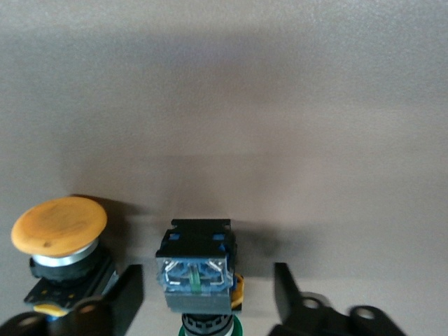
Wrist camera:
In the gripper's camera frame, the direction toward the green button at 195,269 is up.
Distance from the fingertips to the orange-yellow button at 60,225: 3.4 in.
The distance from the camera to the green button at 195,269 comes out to 4.9 in.
